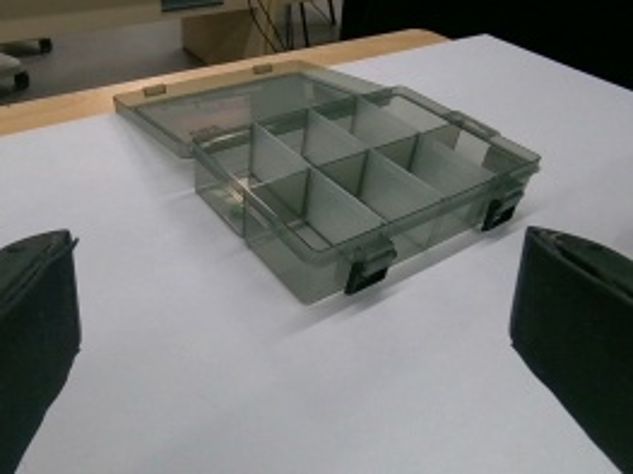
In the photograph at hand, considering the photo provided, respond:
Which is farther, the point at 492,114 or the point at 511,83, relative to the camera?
the point at 511,83

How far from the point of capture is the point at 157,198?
341mm

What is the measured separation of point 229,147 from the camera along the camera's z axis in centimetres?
35.6

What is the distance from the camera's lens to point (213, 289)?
0.935 ft

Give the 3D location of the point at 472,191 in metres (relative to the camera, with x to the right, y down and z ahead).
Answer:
(0.091, -0.027, 0.325)

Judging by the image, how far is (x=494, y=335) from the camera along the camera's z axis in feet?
0.953

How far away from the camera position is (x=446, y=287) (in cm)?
31.5

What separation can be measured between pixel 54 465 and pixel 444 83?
1.634 ft

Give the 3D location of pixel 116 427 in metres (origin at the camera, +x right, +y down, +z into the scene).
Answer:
(-0.085, 0.081, 0.214)

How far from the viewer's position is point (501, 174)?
0.338 meters

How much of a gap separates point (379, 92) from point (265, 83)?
124 millimetres

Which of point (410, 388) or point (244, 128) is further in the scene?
point (244, 128)

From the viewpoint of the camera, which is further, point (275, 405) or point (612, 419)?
point (275, 405)

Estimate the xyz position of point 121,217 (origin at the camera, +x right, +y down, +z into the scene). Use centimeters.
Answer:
(-12.5, -1.2, 32.0)

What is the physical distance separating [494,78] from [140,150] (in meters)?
0.394

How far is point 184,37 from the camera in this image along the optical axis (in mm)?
2059

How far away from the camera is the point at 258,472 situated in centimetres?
21.1

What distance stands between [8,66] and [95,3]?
55.0 centimetres

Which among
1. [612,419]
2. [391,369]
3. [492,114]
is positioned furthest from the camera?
[492,114]

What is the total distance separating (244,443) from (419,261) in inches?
6.33

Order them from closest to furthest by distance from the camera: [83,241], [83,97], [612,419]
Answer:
[612,419], [83,241], [83,97]

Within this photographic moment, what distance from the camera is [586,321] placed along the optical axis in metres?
0.083
